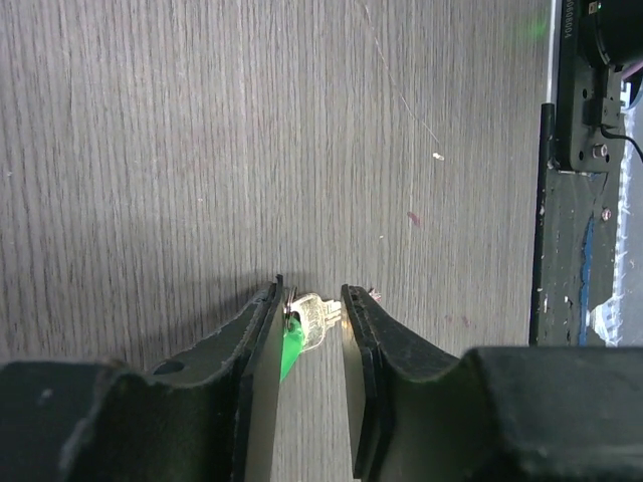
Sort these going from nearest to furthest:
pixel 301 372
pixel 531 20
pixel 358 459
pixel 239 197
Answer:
pixel 358 459
pixel 239 197
pixel 301 372
pixel 531 20

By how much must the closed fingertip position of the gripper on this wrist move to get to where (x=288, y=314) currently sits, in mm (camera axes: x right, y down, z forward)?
(-10, 10, 6)

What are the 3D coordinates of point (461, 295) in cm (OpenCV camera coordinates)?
(7.7, 2.9, 21.9)

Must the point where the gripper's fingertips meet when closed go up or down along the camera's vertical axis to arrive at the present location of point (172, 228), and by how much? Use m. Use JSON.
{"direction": "up", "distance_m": 0.023}

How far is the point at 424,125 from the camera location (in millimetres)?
192

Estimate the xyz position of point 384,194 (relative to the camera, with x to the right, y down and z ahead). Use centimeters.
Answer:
(2.8, -2.2, 18.2)

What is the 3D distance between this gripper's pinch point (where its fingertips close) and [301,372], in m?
0.039

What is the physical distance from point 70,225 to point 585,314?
0.339 m

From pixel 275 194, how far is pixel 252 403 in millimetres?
97

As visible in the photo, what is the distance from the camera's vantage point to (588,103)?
10.30 inches

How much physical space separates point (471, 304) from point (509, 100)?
0.121 meters

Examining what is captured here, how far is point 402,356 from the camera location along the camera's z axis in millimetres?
76

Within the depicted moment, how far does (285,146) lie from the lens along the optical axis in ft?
0.498

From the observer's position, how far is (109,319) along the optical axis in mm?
123

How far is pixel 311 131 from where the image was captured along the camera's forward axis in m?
0.157

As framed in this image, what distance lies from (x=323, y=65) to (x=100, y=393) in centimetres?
15.3

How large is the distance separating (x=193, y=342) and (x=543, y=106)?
0.821ft

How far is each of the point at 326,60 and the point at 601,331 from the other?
1.031 feet

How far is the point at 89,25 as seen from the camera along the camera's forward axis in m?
0.114

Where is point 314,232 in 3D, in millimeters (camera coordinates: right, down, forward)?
(-3, -4, 162)

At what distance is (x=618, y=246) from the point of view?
324mm

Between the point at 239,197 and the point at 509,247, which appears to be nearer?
the point at 239,197

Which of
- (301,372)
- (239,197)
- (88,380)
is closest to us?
(88,380)

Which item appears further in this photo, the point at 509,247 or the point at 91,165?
the point at 509,247

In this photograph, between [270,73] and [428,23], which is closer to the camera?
[270,73]

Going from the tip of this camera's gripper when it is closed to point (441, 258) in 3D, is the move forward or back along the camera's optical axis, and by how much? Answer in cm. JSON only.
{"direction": "forward", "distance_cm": 5.8}

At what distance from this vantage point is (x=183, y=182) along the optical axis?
0.132 metres
